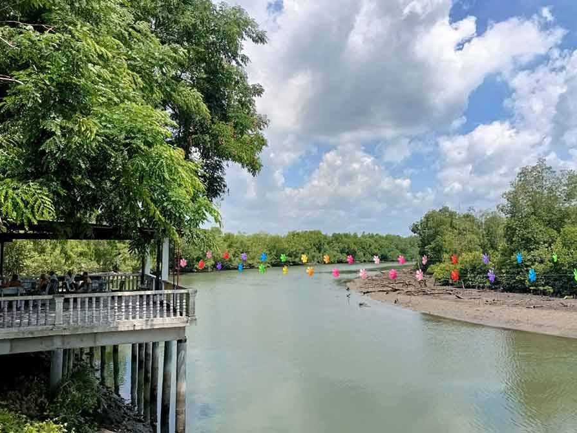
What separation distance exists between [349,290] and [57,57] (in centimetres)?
3985

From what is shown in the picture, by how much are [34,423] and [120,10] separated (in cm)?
742

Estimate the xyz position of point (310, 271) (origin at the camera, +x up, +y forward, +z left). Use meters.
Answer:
(-4.64, 39.49, -1.87)

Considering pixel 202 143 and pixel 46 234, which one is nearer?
pixel 46 234

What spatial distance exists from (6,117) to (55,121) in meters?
2.85

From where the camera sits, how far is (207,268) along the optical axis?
6005 centimetres

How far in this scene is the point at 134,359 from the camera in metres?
14.0

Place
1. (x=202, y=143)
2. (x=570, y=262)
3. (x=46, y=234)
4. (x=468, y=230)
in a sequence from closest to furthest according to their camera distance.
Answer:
(x=46, y=234)
(x=202, y=143)
(x=570, y=262)
(x=468, y=230)

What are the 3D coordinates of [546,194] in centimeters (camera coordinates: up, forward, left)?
(178, 3805, -2121)

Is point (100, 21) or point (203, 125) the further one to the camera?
point (203, 125)

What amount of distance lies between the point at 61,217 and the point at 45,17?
3418mm

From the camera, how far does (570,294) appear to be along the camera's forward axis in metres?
30.9

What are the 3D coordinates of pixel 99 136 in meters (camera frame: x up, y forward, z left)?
(1.17, 6.79, 2.76)

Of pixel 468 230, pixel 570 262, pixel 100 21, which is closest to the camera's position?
pixel 100 21

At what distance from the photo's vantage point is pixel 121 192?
7725mm

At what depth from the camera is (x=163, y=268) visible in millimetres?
11664

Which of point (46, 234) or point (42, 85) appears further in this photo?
point (46, 234)

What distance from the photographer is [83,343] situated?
26.3 ft

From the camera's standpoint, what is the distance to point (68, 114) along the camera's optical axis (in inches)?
262

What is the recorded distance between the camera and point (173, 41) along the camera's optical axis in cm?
1277

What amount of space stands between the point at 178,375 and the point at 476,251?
41141mm

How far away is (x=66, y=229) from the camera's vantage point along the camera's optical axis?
8.73 meters

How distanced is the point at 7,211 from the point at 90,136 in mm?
1556
